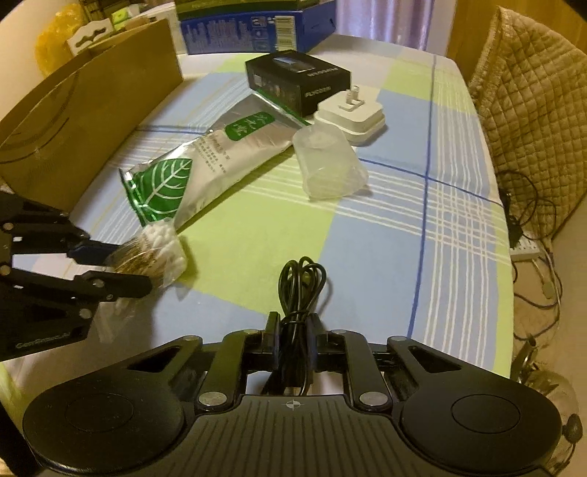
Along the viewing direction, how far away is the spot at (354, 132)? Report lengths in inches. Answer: The spot at (354, 132) sits about 10 inches away.
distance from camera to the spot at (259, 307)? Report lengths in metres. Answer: 0.18 metres from the camera.
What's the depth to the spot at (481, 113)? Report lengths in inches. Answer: 17 inches, roughly.
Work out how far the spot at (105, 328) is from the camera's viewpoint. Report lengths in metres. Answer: Approximately 0.17 metres.
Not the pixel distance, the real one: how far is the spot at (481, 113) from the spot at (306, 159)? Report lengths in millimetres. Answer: Around 504 millimetres.
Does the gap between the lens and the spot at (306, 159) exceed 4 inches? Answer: yes
